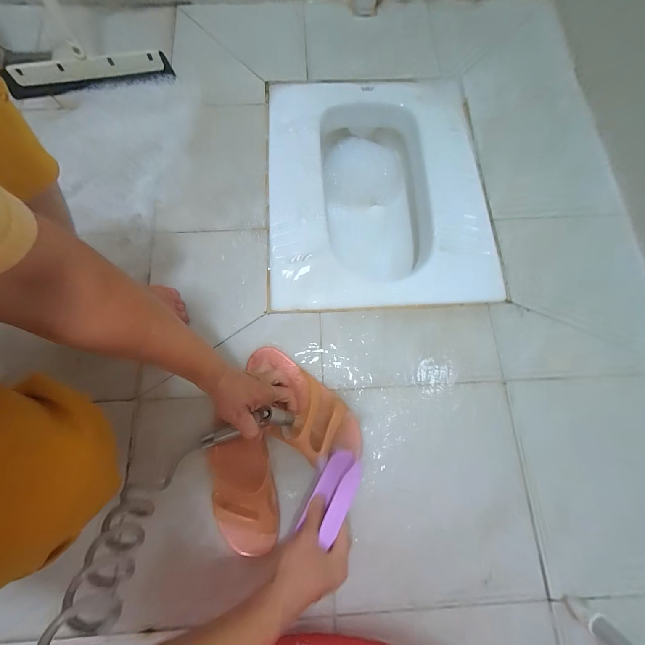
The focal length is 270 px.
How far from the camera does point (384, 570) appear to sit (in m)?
0.392

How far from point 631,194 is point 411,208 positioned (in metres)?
0.917

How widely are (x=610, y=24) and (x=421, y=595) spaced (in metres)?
1.483

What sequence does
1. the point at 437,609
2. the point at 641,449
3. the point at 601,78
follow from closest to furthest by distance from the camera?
the point at 437,609 < the point at 641,449 < the point at 601,78

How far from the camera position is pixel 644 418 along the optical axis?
0.443 m

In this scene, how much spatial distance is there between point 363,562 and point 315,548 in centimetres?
13.9

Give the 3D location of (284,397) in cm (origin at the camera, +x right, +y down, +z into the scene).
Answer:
(-5.7, 11.1, 40.3)

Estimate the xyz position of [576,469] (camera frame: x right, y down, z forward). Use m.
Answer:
(0.414, 0.239, 0.447)

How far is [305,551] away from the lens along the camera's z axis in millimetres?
301

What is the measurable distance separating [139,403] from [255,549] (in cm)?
28.0

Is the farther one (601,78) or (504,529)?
(601,78)

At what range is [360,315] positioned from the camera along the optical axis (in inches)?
19.08

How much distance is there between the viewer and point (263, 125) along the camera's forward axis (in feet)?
1.916

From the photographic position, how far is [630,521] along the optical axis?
0.412m

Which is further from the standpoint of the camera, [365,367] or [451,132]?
[451,132]

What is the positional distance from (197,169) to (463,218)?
541mm

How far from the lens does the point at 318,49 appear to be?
0.798 metres

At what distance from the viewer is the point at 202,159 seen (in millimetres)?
564

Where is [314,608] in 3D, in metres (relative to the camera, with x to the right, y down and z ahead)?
(-0.011, 0.398, 0.382)

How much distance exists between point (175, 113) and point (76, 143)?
20.7 cm

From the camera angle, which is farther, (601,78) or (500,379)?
(601,78)

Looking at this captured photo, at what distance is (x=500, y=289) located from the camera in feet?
1.637

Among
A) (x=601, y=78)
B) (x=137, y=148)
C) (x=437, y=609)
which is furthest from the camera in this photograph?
(x=601, y=78)
